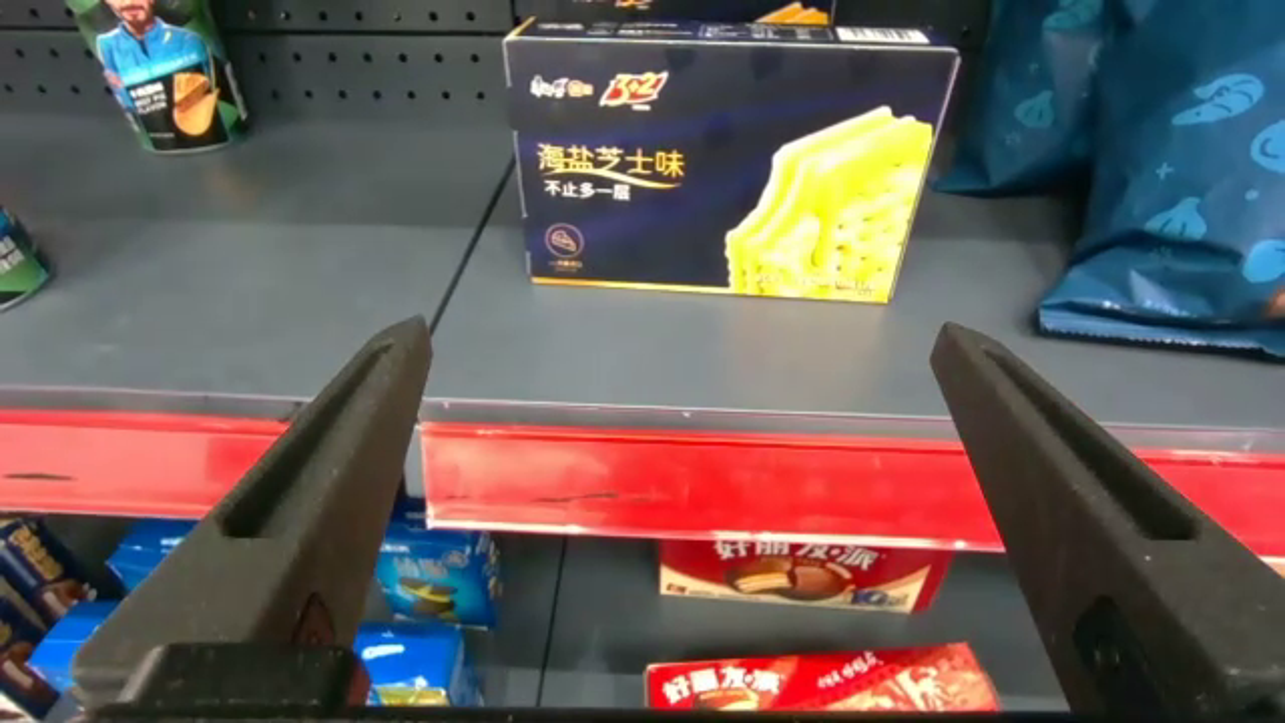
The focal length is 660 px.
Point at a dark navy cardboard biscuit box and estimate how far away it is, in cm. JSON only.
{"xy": [733, 163], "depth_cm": 28.8}
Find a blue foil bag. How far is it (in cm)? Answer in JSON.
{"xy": [1165, 163], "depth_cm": 27.6}
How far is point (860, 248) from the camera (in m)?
0.317
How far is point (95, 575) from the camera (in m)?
0.578
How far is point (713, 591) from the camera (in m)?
0.642
